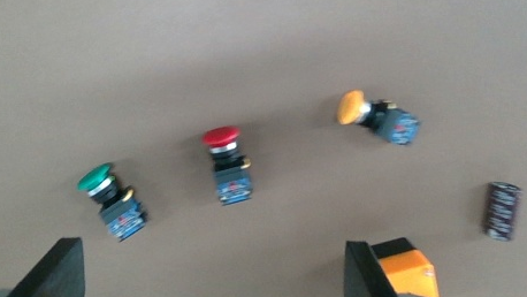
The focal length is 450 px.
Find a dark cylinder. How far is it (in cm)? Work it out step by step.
Position in the image: (502, 212)
Edges: (497, 239), (505, 183)
Apparent span = sqrt((505 - 497)^2 + (239 - 183)^2) = 57 px
True span ≈ 6.6 cm
Distance = focal length * true span / apparent span = 450 * 6.6 / 57 = 52.1 cm
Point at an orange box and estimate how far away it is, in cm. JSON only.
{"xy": [409, 271], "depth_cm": 47.0}
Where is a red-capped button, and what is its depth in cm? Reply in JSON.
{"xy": [228, 164], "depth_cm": 47.9}
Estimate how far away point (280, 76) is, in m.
0.491
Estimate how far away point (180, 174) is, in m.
0.501
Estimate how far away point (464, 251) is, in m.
0.538
